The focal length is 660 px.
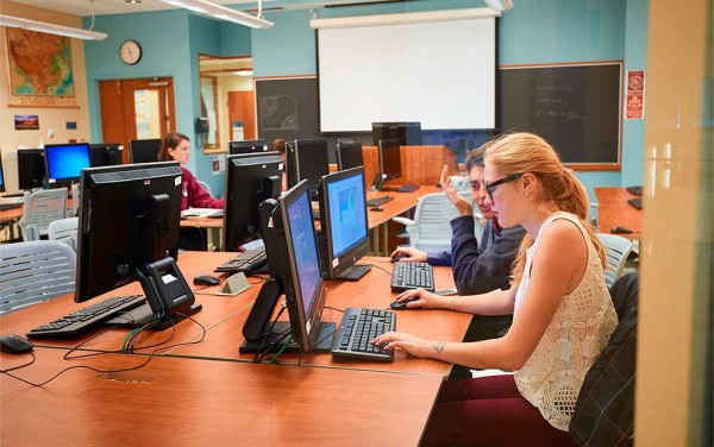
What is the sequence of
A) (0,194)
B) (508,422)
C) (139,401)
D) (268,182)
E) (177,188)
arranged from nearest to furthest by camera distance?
(139,401)
(508,422)
(177,188)
(268,182)
(0,194)

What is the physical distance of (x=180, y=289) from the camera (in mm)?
2166

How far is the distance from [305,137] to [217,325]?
684 centimetres

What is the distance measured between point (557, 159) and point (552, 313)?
0.47m

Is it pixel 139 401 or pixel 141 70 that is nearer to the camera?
pixel 139 401

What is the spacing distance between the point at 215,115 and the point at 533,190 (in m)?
8.68

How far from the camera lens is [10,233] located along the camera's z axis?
622 cm

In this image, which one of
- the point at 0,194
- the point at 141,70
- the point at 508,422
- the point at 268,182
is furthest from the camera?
the point at 141,70

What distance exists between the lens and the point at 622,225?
288 centimetres

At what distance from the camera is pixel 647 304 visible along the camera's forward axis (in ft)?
1.95

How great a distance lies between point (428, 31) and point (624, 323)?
6.85 metres

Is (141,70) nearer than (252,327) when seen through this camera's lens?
No

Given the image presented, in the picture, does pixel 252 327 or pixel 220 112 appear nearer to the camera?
pixel 252 327

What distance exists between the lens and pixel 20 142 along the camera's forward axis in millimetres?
8375

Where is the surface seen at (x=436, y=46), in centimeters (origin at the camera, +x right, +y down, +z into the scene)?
(94, -211, 784)

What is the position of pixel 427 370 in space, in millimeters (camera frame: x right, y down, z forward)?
(179, 372, 1665)

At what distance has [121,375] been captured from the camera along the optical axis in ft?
5.53

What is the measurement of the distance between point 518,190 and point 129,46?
28.6 ft

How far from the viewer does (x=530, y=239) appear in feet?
6.46

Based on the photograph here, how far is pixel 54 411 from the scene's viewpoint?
1465 mm

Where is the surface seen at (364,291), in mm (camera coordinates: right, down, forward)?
(29, 259, 2486)

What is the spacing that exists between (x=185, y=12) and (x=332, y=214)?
7.42 meters

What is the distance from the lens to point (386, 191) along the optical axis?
646 centimetres
